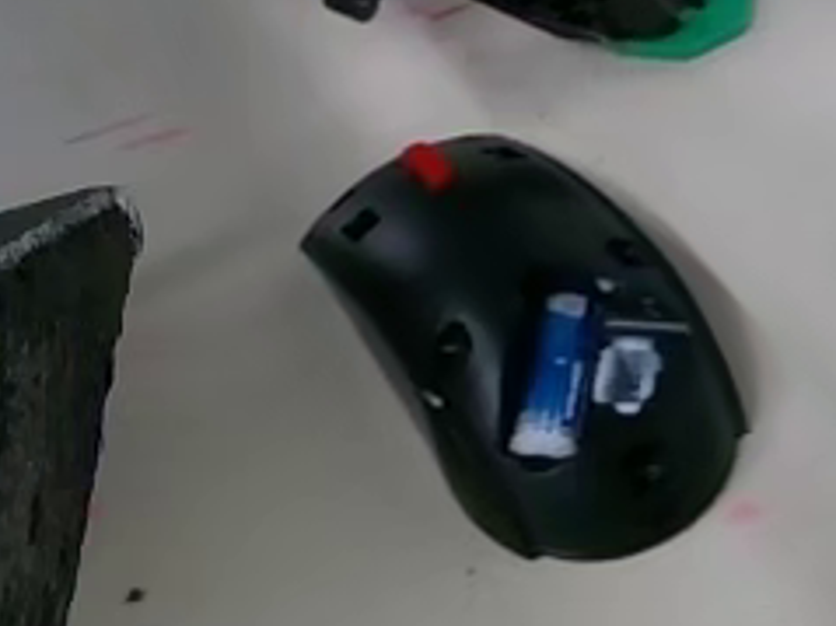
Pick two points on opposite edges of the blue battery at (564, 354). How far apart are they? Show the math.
Real span ≈ 3.4 cm
Opposite edges: (538, 461), (580, 294)
Span in the image = √((580 − 538)² + (461 − 294)²) = 172 px
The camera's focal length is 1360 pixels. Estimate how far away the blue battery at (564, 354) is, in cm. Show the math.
Distance = focal length × real span ÷ span in the image = 1360 × 3.4 ÷ 172 = 26.9 cm
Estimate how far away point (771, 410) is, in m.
0.269
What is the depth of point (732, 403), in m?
0.263
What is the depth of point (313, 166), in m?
0.340
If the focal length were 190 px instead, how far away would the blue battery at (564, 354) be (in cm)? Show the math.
Distance = focal length × real span ÷ span in the image = 190 × 3.4 ÷ 172 = 3.8 cm
